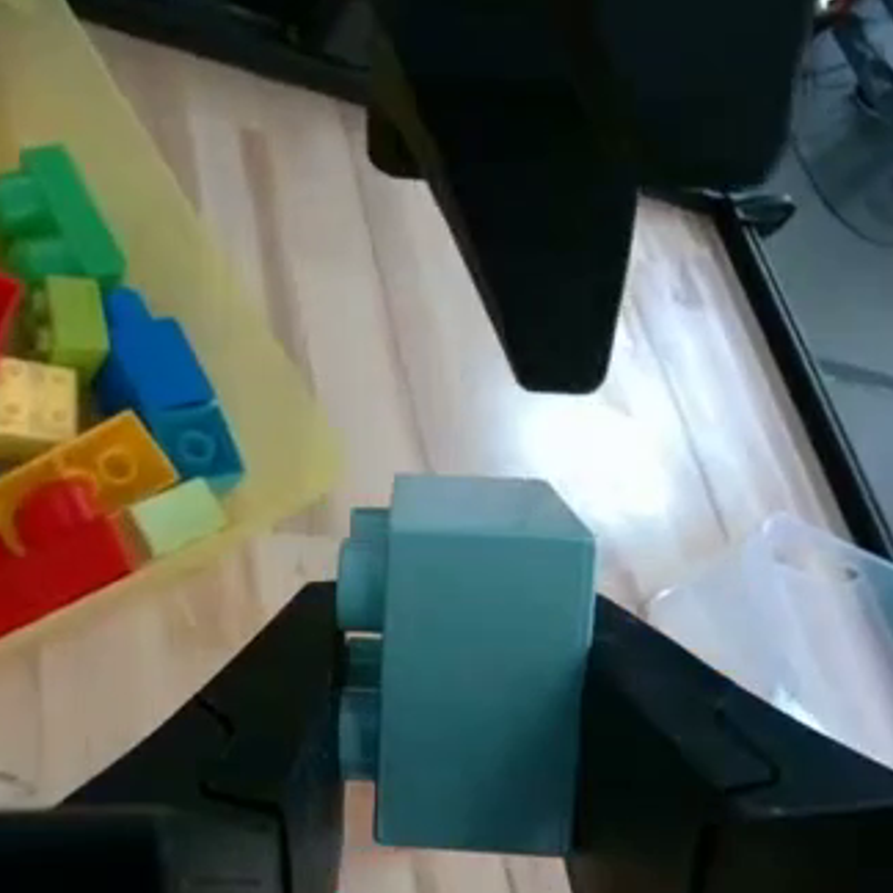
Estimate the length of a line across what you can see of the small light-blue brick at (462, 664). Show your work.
True size ≈ 1.9 cm
Endpoints: (381, 661), (582, 669)
Size in pixels = √((582 - 381)² + (669 - 661)²) = 201 px
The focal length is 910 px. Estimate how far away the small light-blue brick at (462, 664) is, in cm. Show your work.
Depth = focal length · true size / size in pixels = 910 · 1.9 / 201 = 8.6 cm
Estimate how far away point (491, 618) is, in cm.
8.4
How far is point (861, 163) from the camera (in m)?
3.392
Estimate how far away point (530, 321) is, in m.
0.117
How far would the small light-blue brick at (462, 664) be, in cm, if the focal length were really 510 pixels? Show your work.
Depth = focal length · true size / size in pixels = 510 · 1.9 / 201 = 4.8 cm
